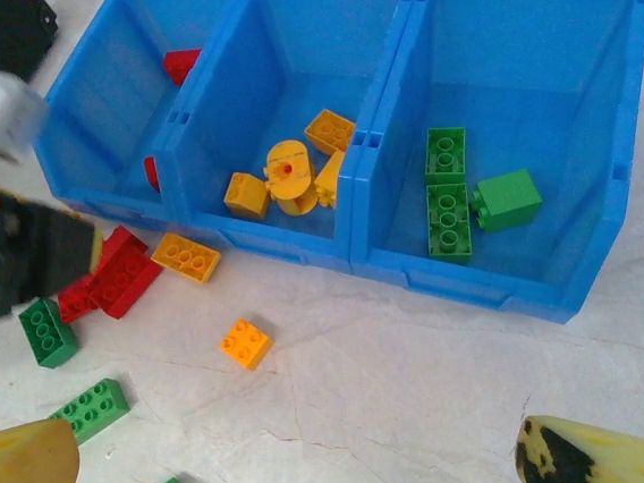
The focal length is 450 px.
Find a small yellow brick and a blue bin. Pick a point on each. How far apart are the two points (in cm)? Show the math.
Small yellow brick: pixel (246, 195), depth: about 40.9 cm
Blue bin: pixel (539, 78), depth: about 39.2 cm
Gap in the image plane: about 28.0 cm
Depth gap = 40.9 - 39.2 = 1.7 cm
Distance = sqrt(gap in the image plane^2 + depth gap^2) = sqrt(28.0^2 + 1.7^2) = 28.1 cm
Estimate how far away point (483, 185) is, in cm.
34.8
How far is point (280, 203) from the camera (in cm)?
40.5
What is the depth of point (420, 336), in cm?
35.2
